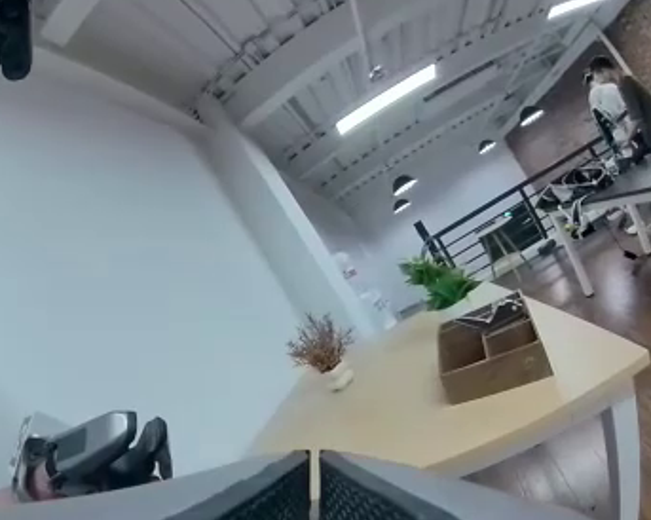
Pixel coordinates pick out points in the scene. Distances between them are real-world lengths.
Question: Say how far the point at (547, 88) is from the point at (196, 103). A rough figure will do. Reply in plain English.
Answer: The 3D distance between the point at (547, 88) and the point at (196, 103) comes to 6.1 m.

Question: Kindly provide the distance between the point at (285, 76) and the point at (342, 365). A rough figure will do. Reply in plain English.
Answer: As the crow flies, the point at (285, 76) to the point at (342, 365) is 2.2 m.

Question: Quick one: the point at (285, 76) or the point at (352, 200), which is farther out from the camera? Reply in plain English.
Answer: Measured from the camera, the farther of the point at (352, 200) and the point at (285, 76) is the point at (352, 200).

Question: If you stretched a string from the point at (448, 315) straight to the point at (306, 317), how long would it be? A rough figure will do. Reply in plain English.
Answer: The distance from the point at (448, 315) to the point at (306, 317) is 1.3 m.

Question: Tell me how far into the scene the point at (196, 103) sits, measured from the camera. A rough figure will do. Reply in plain English.
Answer: From the lens, the point at (196, 103) is about 2.1 m away.

Question: So how far away from us is the point at (547, 88) in this picture? A rough figure will do. Reply in plain English.
Answer: Looking through the camera, the point at (547, 88) is about 4.5 m away.

